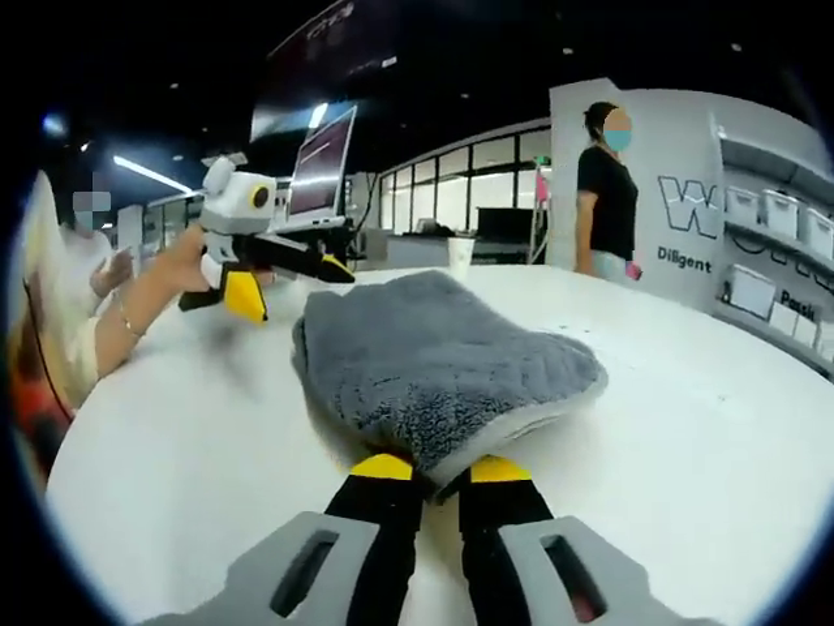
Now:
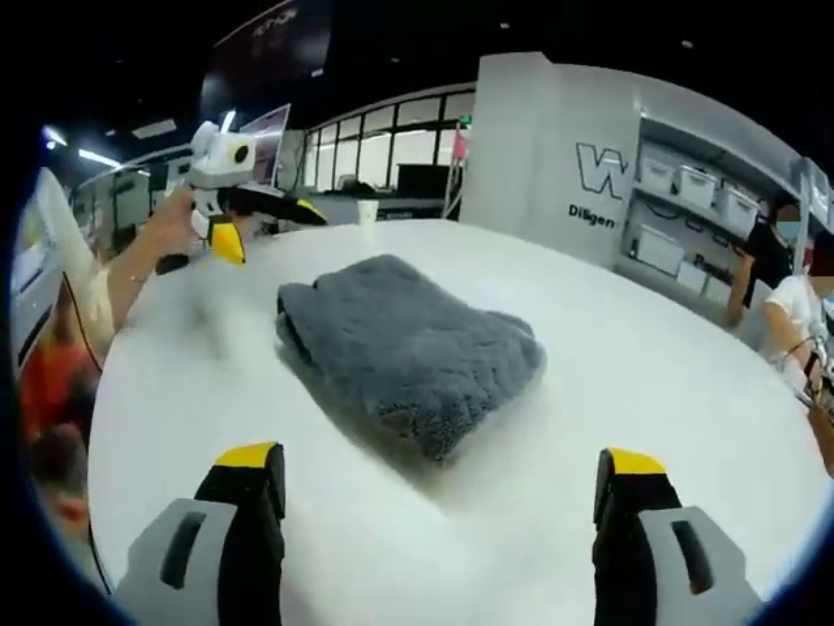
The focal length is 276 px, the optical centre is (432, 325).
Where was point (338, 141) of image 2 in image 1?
[413, 185]
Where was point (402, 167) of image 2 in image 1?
[481, 210]
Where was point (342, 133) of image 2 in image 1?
[417, 177]
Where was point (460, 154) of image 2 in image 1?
[543, 196]
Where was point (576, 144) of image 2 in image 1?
[658, 177]
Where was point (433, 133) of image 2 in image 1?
[511, 175]
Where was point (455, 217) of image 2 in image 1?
[541, 262]
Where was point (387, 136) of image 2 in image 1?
[464, 180]
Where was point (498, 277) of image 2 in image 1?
[661, 351]
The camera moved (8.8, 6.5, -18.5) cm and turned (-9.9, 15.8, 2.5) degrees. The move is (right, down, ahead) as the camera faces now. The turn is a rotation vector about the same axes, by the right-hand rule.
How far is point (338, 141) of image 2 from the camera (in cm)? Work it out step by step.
Match in image 1: (413, 185)
Lens distortion: too large to triangulate
Depth ≈ 455.8 cm
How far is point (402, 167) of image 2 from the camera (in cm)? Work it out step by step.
Match in image 1: (481, 210)
Lens distortion: too large to triangulate
Depth ≈ 349.3 cm
